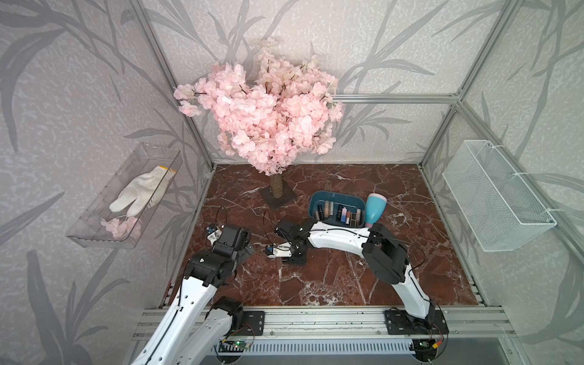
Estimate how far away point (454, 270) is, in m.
0.869
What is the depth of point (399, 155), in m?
1.243
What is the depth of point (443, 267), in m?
0.878
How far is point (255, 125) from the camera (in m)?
0.677
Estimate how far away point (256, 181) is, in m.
1.154
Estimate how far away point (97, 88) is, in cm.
60.9
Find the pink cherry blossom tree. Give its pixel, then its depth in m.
(290, 109), 0.675 m
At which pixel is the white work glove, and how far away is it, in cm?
(144, 191), 68.6 cm
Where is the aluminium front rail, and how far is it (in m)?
(283, 324), 0.762 m
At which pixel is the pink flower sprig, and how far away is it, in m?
(126, 228), 0.609 m
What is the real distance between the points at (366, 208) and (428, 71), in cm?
61.0
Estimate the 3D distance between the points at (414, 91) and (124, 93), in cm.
107.6
